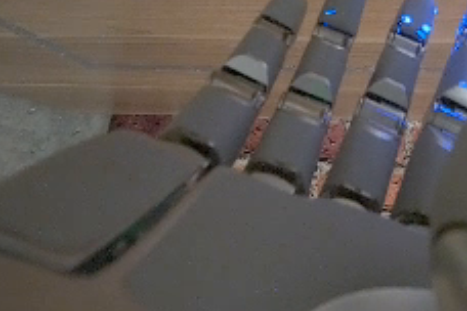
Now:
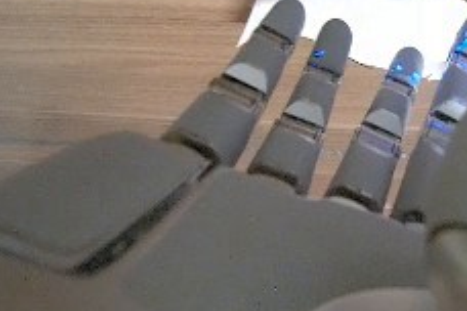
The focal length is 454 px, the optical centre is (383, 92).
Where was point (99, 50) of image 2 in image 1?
out of view
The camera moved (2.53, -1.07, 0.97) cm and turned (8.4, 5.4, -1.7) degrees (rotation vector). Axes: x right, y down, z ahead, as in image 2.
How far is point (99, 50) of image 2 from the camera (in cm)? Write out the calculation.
In image 1: out of view, so can't triangulate
Estimated depth ≈ 29.0 cm
